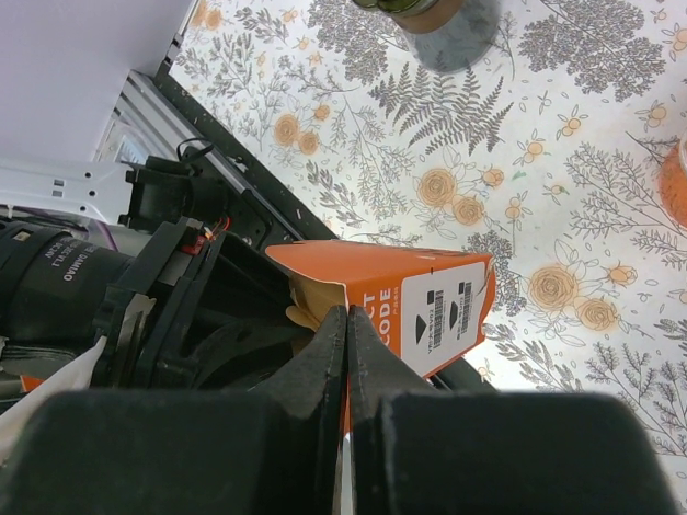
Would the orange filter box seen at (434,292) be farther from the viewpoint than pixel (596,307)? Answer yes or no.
No
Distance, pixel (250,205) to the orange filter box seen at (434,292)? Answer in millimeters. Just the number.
414
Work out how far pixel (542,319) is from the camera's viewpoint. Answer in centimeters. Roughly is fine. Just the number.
39
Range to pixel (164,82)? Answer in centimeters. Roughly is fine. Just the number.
68
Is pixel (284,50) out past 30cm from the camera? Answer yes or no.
Yes
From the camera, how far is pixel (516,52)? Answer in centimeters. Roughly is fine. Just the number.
40
